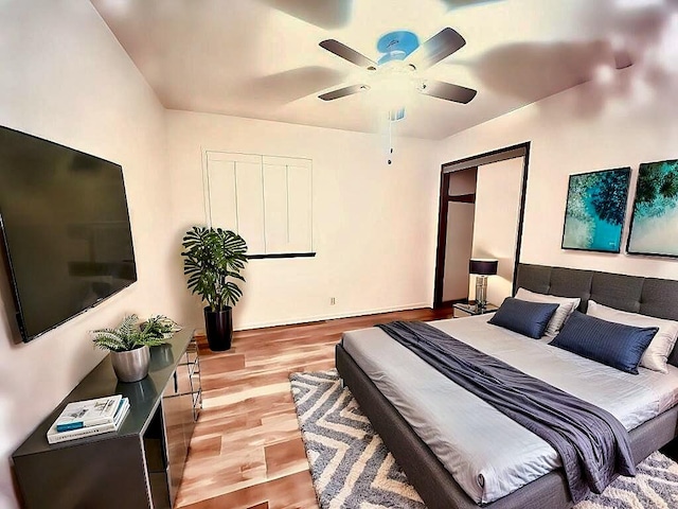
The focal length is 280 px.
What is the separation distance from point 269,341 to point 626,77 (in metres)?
4.13

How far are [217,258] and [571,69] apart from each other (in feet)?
11.8

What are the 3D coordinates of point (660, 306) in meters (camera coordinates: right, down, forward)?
(2.29, 0.37, 2.02)

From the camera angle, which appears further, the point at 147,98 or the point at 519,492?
the point at 147,98

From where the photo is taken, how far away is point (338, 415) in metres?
2.14

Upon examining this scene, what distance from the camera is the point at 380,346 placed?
7.27 feet

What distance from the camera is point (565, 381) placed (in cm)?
173

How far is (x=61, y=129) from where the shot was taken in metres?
1.40

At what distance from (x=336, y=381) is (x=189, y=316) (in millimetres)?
2120

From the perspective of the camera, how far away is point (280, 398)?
93.8 inches

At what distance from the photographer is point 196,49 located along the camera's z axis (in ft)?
6.77

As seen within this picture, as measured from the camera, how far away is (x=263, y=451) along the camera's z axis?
184cm

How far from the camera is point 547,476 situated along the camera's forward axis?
4.05ft

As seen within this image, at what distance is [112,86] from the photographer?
1922 millimetres

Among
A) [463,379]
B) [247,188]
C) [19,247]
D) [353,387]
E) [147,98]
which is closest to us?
[19,247]

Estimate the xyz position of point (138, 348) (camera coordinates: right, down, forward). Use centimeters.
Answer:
(-107, 50, 151)

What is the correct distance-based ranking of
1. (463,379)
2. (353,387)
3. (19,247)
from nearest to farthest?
(19,247)
(463,379)
(353,387)

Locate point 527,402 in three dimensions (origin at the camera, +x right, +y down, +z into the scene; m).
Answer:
(0.99, 0.78, 1.49)

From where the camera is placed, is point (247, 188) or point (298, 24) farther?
point (247, 188)

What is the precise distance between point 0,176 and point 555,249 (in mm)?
3819

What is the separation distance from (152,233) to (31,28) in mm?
1661

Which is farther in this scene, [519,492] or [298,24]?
[298,24]

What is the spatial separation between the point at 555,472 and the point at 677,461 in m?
1.25
